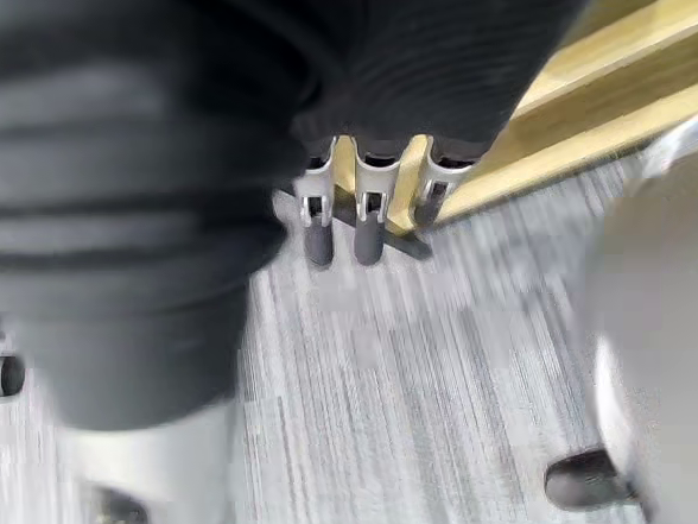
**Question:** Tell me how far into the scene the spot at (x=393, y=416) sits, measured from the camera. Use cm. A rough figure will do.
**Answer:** The spot at (x=393, y=416) sits about 62 cm away.

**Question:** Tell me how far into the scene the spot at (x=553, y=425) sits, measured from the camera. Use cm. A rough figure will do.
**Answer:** The spot at (x=553, y=425) sits about 50 cm away.

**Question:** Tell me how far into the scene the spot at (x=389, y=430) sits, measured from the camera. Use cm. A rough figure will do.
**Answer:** The spot at (x=389, y=430) sits about 61 cm away.

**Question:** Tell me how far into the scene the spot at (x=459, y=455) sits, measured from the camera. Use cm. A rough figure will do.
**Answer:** The spot at (x=459, y=455) sits about 56 cm away.

